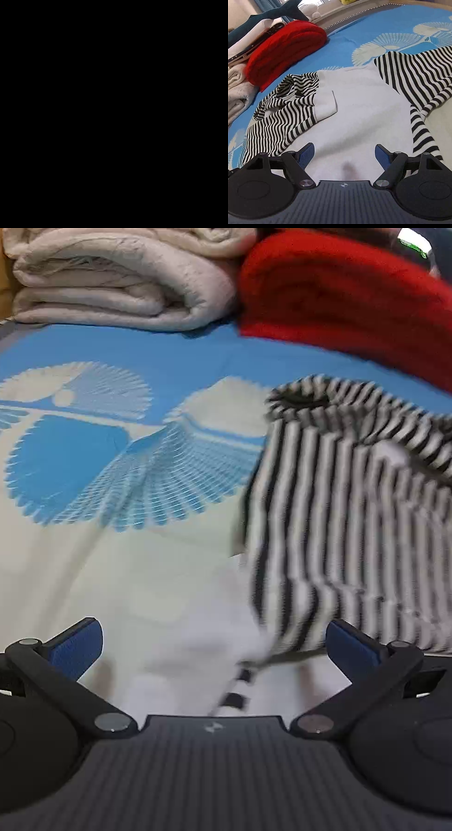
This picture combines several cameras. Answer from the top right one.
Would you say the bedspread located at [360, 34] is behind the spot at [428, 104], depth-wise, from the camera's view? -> Yep.
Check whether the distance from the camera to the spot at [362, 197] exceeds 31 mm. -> Yep.
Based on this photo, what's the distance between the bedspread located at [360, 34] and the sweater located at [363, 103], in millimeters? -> Approx. 489 mm.
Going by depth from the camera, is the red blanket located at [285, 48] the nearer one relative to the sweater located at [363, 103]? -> Nope.
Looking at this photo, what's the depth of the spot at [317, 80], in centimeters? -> Approx. 41.0 cm.
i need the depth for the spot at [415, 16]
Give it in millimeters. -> Approx. 472 mm.
